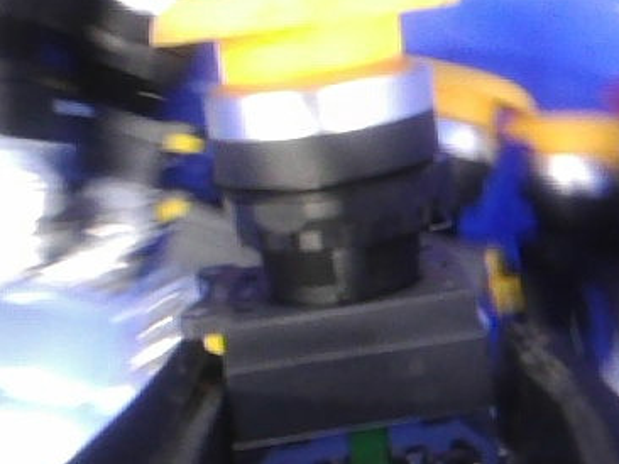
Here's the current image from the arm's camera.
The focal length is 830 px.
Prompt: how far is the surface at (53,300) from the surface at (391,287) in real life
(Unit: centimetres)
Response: 13.0

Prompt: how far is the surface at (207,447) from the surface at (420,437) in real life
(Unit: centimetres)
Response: 2.8

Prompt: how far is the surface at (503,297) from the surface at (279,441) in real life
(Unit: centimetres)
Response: 9.6

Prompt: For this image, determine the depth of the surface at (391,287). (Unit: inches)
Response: 4.2

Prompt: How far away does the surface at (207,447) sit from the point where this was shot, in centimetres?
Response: 9.7

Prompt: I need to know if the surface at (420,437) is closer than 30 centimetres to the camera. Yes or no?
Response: Yes.

